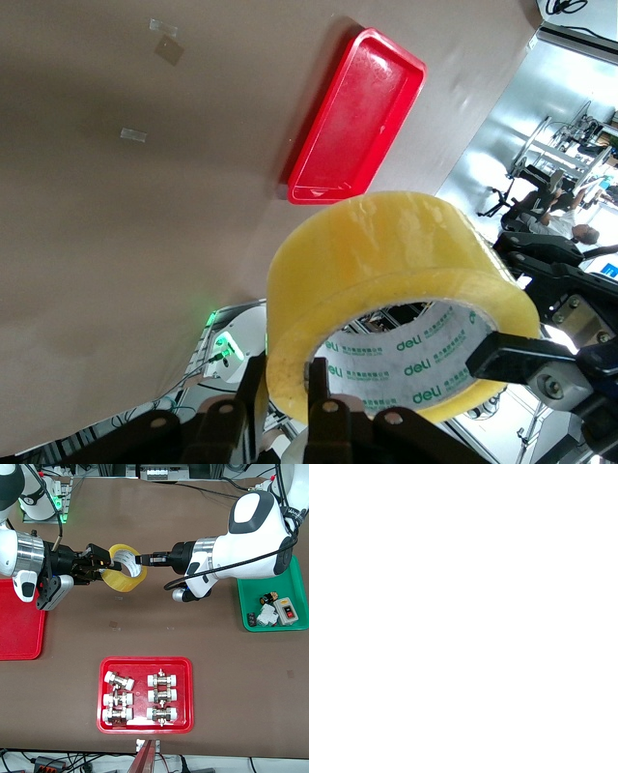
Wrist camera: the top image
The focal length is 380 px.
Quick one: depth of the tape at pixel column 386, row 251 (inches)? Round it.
About 5 inches
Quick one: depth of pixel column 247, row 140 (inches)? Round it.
About 24 inches
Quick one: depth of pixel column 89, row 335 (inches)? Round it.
About 25 inches
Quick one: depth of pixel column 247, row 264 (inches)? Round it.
About 32 inches
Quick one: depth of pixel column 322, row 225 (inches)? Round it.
About 6 inches
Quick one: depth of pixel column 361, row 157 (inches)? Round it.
About 35 inches
